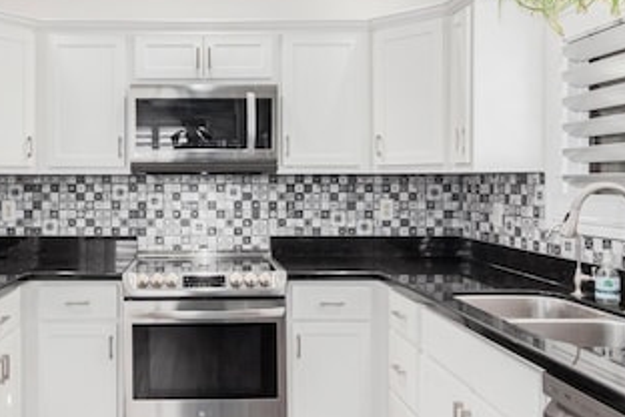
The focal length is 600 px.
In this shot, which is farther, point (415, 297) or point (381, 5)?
point (381, 5)

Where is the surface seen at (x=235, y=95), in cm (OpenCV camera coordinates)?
(-40, -57, 299)

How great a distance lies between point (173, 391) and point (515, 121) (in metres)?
1.94

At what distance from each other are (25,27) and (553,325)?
2.66 metres

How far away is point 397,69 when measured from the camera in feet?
10.2

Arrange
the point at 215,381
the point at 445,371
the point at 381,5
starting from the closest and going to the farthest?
the point at 445,371 < the point at 215,381 < the point at 381,5

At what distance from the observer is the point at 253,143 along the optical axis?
9.86 ft

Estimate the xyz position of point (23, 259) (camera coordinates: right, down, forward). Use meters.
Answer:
(-1.56, 0.28, 3.04)

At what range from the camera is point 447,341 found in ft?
7.50

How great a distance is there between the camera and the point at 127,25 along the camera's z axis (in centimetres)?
294

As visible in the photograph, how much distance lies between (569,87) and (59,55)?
2348 millimetres

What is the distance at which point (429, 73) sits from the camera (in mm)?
3071

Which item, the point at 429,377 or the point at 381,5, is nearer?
the point at 429,377

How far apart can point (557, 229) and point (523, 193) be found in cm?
75

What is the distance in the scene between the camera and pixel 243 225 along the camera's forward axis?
11.1ft

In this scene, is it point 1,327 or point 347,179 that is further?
point 347,179

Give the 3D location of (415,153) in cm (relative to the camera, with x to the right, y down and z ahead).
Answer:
(48, -27, 311)

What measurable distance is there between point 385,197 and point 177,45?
143 centimetres

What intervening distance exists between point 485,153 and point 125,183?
184cm

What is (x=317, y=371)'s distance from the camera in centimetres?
290

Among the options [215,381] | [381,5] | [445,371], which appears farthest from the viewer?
[381,5]

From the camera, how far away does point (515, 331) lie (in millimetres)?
1834

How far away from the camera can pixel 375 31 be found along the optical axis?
317 centimetres
